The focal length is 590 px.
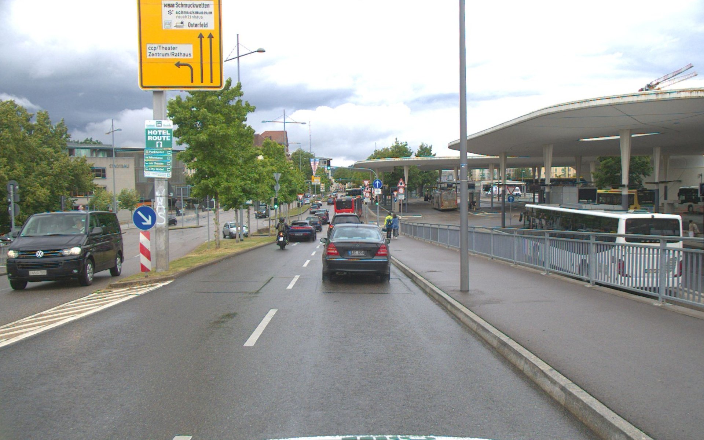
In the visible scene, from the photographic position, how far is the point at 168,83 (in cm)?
1622

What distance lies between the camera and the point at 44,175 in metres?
45.1

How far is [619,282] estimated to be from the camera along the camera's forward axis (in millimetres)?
10515

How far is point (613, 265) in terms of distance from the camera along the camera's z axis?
10746mm

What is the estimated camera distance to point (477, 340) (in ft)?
25.1

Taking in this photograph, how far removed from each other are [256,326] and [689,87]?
74.4ft

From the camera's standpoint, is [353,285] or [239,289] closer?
[239,289]

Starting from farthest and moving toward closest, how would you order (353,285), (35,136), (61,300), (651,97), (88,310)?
(35,136)
(651,97)
(353,285)
(61,300)
(88,310)

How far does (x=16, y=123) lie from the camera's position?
43860 mm

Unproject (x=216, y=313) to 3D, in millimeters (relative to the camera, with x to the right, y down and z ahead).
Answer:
(-2312, 1511, 9677)

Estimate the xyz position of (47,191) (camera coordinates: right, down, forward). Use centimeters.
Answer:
(-2263, -177, 4321)

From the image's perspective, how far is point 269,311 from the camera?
9886 millimetres

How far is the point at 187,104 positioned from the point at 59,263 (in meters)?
13.3

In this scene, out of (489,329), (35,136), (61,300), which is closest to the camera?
(489,329)

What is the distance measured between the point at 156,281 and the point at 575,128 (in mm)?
23971

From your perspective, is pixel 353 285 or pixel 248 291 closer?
pixel 248 291

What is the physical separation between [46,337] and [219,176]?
19.4 meters

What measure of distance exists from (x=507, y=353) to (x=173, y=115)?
21.7 metres

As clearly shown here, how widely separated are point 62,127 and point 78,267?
139 ft

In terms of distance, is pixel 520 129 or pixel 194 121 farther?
pixel 520 129

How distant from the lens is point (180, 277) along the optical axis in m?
15.3

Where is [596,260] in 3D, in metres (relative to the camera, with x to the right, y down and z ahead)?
(4.61, 0.81, 11.45)

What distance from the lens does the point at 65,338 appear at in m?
7.68
